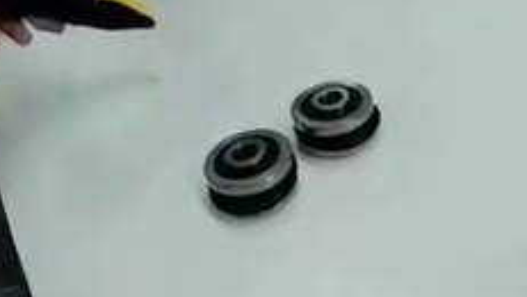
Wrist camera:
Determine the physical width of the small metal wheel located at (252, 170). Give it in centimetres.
about 4.0 centimetres

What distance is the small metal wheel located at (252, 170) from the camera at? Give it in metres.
about 0.210 metres

